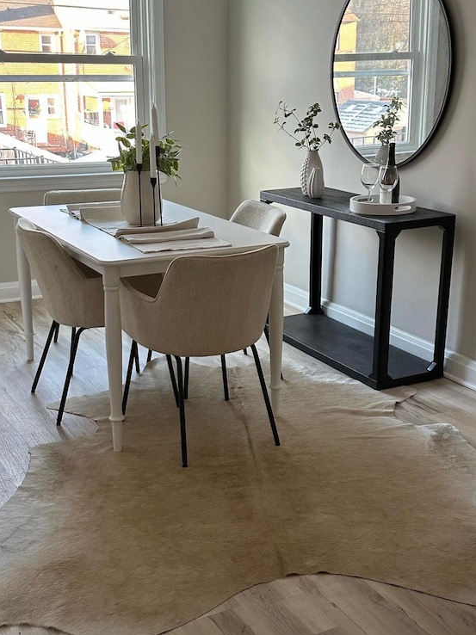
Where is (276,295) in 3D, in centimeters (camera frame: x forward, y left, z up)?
(305, -15, 9)

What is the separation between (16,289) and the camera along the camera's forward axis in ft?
16.5

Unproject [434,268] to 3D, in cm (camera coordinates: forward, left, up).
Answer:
(373, -94, 24)

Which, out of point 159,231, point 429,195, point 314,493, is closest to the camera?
point 314,493

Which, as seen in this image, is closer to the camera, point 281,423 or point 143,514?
point 143,514

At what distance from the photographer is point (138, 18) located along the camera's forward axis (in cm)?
505

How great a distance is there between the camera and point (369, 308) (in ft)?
13.9

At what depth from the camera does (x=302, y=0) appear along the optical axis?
444 cm

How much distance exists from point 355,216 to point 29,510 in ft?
6.34

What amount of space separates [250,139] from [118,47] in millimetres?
1031

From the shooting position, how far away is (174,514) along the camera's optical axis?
8.24 ft

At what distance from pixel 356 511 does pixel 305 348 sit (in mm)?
1574

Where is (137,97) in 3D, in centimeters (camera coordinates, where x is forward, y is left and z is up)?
(519, 66, 145)

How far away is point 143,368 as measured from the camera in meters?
3.80

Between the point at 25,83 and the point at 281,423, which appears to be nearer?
the point at 281,423

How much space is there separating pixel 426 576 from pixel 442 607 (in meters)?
0.13

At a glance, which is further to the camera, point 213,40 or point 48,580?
point 213,40

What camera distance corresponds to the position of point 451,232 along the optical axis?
3.50 meters

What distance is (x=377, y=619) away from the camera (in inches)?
79.6

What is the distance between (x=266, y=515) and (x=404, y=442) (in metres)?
0.77

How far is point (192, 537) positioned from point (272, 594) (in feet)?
1.16

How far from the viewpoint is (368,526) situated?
2.43 m

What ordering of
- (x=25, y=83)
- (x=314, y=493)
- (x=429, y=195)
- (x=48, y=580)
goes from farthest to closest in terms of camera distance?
(x=25, y=83)
(x=429, y=195)
(x=314, y=493)
(x=48, y=580)
